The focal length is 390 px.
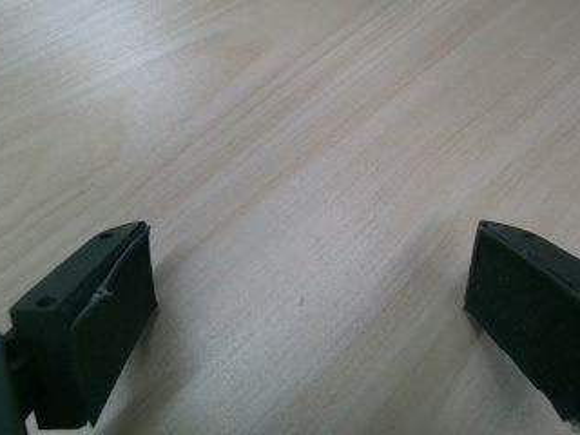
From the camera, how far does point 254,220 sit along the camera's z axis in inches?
4.76

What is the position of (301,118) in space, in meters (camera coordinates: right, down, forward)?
(0.004, -0.035, 0.139)

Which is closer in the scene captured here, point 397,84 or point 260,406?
point 260,406

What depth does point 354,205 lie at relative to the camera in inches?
4.91

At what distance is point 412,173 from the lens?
131mm

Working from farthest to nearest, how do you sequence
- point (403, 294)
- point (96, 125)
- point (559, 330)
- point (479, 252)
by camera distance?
point (96, 125), point (403, 294), point (479, 252), point (559, 330)

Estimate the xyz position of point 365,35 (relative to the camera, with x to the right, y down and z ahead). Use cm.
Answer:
(3.0, -7.3, 16.0)

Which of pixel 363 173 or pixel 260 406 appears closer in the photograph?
pixel 260 406

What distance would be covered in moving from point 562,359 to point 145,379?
92mm

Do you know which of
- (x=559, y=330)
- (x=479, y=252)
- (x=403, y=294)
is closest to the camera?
(x=559, y=330)

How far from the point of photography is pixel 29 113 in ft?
0.444

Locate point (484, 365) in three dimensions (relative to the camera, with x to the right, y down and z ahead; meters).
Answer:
(0.052, 0.040, 0.107)

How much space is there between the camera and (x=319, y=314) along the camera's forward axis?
11.0cm

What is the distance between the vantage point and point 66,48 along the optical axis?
0.150 metres

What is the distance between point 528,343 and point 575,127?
0.329ft

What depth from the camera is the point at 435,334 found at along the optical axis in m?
0.110

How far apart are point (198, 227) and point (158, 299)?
0.079ft

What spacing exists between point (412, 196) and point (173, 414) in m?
0.093

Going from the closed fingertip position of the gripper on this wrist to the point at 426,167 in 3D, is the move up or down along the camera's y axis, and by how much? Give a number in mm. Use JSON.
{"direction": "up", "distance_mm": 24}

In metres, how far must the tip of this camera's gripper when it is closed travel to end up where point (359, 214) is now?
0.021

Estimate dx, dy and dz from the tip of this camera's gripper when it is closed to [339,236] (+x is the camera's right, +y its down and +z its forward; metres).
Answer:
(0.011, -0.002, 0.006)

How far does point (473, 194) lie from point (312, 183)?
2.04 inches

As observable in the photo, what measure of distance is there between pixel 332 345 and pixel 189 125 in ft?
0.283

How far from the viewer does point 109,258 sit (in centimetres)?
7.3

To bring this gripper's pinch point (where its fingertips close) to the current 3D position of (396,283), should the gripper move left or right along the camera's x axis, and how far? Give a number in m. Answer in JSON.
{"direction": "right", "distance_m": 0.026}

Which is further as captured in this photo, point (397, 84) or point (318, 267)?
point (397, 84)

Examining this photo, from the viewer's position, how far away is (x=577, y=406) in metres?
0.068
